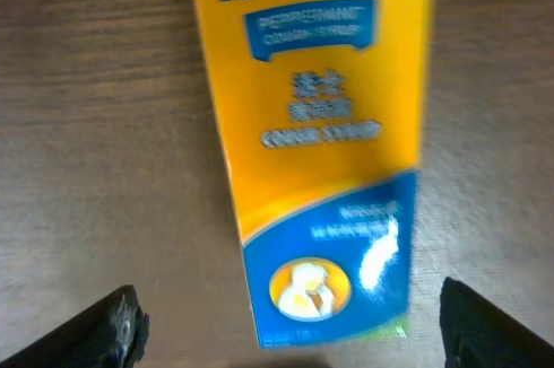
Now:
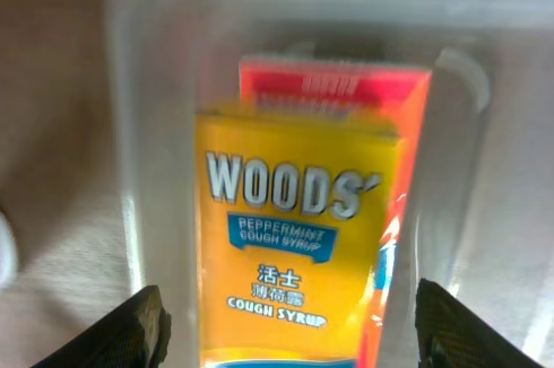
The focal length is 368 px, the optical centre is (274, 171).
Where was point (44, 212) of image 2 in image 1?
out of view
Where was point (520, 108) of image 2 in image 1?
out of view
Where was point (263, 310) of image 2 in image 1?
moved
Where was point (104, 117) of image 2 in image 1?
out of view
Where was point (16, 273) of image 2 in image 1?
out of view
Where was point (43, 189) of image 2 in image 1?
out of view
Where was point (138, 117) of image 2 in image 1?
out of view
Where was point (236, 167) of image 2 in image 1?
out of view
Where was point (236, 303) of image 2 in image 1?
moved
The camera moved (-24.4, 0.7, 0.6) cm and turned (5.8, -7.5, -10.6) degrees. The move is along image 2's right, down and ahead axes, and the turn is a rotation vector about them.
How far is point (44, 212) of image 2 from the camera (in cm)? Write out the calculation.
Same point in image 1: out of view, so can't triangulate
Depth by eye ≈ 23.2 cm
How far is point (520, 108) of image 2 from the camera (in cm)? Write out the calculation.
Same point in image 1: out of view, so can't triangulate
Depth by eye ≈ 16.2 cm
